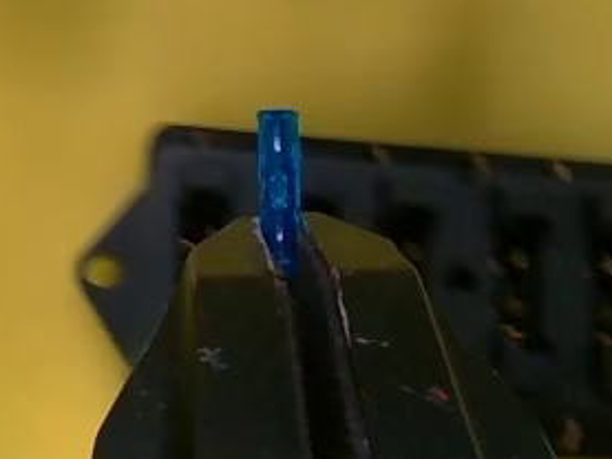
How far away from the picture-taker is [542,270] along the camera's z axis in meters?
0.139

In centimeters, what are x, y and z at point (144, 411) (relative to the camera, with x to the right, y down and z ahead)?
(-1.3, 1.4, 6.8)

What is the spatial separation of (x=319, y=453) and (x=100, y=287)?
0.233 ft

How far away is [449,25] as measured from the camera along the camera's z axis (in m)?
0.159

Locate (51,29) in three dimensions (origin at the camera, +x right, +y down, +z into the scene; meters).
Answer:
(-0.044, -0.034, 0.144)

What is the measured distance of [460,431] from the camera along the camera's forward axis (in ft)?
0.216

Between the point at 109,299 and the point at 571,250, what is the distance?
0.233 feet

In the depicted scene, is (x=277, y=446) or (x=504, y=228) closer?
(x=277, y=446)

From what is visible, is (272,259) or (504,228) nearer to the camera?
(272,259)

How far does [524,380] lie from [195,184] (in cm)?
5.7

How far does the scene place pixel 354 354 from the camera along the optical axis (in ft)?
0.226

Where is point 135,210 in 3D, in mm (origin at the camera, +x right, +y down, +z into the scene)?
(-26, -3, 132)

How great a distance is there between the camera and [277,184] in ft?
0.314

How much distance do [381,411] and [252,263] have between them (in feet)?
0.065

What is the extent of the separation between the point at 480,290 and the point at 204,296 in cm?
7.2

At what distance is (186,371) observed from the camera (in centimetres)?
6.8

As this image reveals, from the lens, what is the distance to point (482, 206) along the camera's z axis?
0.138 meters

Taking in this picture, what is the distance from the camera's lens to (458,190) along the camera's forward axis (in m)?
0.137

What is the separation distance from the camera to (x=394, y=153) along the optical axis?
140 millimetres
